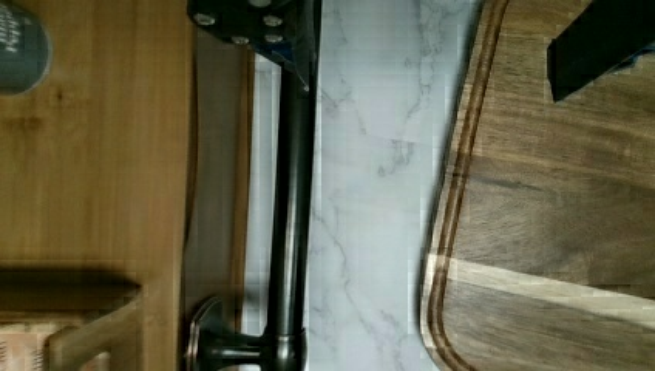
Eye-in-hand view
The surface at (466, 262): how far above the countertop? Around 15 millimetres
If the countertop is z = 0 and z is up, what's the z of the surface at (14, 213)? Around 127 millimetres
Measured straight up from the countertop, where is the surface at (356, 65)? Around 0 millimetres
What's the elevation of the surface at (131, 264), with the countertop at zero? Around 126 millimetres
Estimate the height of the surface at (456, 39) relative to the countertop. Around 0 millimetres
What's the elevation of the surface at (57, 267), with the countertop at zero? Around 127 millimetres
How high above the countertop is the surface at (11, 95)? Around 129 millimetres
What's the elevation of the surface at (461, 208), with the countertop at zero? Around 15 millimetres
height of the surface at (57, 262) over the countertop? Around 127 millimetres
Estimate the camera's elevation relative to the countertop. Around 347 millimetres
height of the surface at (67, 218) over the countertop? Around 127 millimetres
